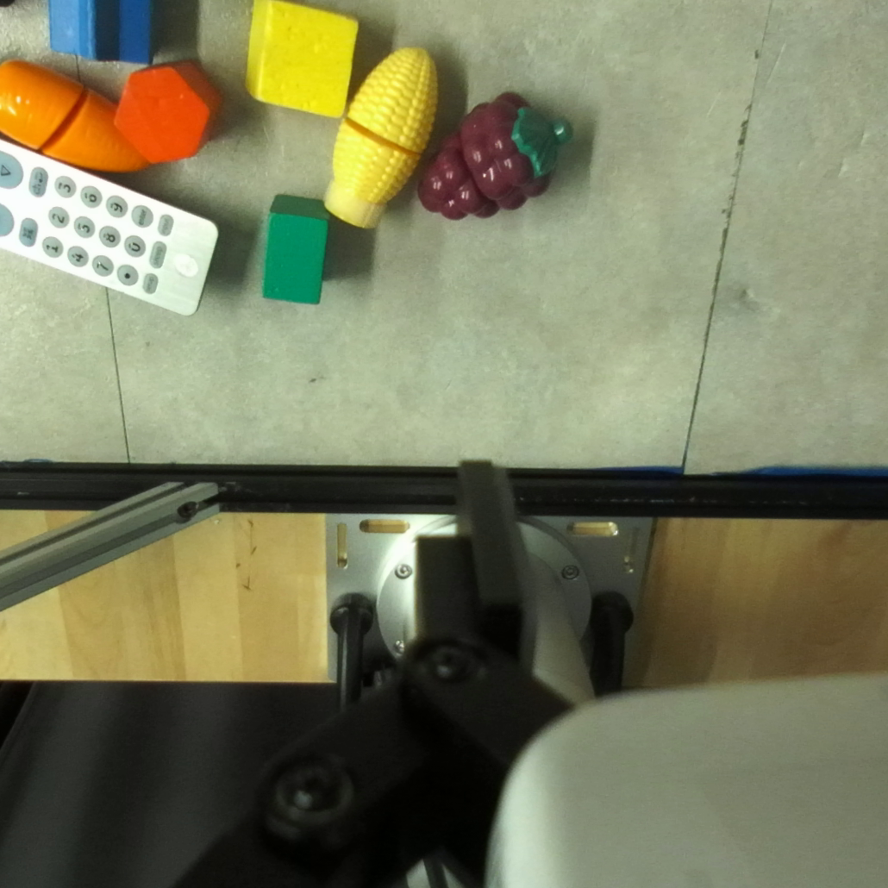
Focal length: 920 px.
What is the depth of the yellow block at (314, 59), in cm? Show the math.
Physical size ≈ 4.5 cm
Edges: (248, 48), (352, 66)
Size in pixels = √((352 − 248)² + (66 − 48)²) = 106 px
Depth = focal length × physical size ÷ size in pixels = 920 × 4.5 ÷ 106 = 39.1 cm
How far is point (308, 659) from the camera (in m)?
0.580
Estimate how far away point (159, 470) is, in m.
0.511
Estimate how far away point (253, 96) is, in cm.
39.4
